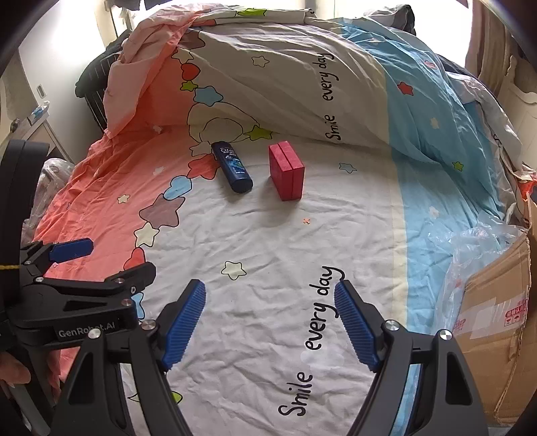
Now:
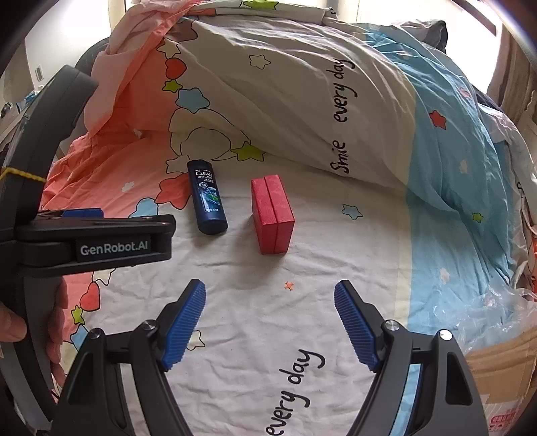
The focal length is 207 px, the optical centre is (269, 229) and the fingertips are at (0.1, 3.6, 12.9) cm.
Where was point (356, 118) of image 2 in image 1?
[340, 96]
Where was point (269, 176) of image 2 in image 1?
[281, 142]
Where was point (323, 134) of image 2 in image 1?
[316, 112]
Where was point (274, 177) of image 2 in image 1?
[285, 142]
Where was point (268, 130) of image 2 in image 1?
[273, 113]
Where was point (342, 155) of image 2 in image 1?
[333, 126]
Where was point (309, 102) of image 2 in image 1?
[303, 88]
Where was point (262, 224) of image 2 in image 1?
[282, 171]
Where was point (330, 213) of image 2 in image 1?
[330, 169]
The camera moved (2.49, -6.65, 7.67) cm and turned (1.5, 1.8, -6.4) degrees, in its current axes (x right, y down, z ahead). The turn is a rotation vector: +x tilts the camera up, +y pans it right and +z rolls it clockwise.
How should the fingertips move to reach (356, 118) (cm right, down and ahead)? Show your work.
Same point in image 1: (340, 96)
Lens distortion: too large to triangulate
Estimated depth ≈ 24.9 cm
Right of the camera ≈ 12.7 cm
Down from the camera ≈ -16.1 cm
From the fingertips = (right, down, depth) - fingertips = (12.7, -16.1, 24.9) - (0.1, 3.6, 12.9) = (12.6, -19.7, 12.0) cm
Between the fingers? no
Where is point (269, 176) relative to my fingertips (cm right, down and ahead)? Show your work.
Same point in image 1: (281, 142)
Lens distortion: too large to triangulate
Estimated depth ≈ 23.9 cm
Right of the camera = (x - centre x) × depth / focal length = (269 - 269) × 23.9 / 207 = 0.0 cm
Down from the camera = (y - centre y) × depth / focal length = (176 - 229) × 23.9 / 207 = -6.1 cm
From the fingertips = (right, down, depth) - fingertips = (0.0, -6.1, 23.9) - (0.1, 3.6, 12.9) = (-0.1, -9.7, 11.0) cm
Between the fingers? no
